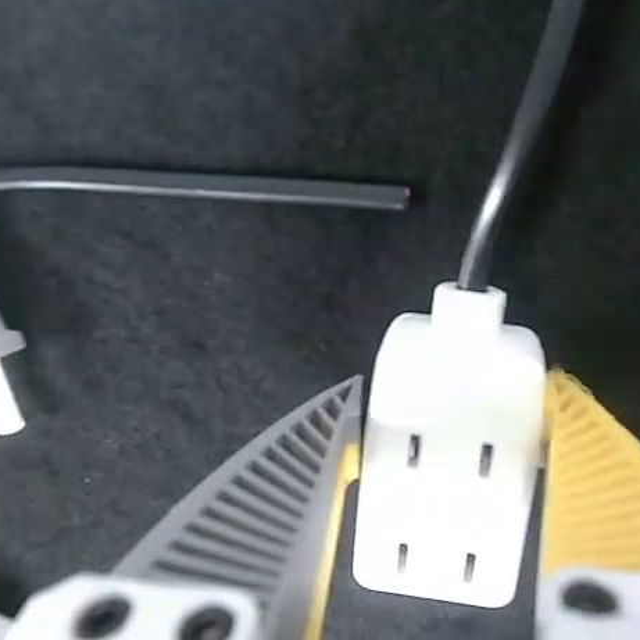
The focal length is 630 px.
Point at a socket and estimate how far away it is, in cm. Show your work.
Position in the image: (450, 487)
Edge pixels: (432, 598), (475, 292)
Size in pixels = √((475 - 432)² + (598 - 292)²) = 309 px
True size ≈ 5.5 cm
Depth = focal length · true size / size in pixels = 630 · 5.5 / 309 = 11.2 cm
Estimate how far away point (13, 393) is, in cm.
13.7
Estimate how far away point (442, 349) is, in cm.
10.4
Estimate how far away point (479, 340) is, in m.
0.104
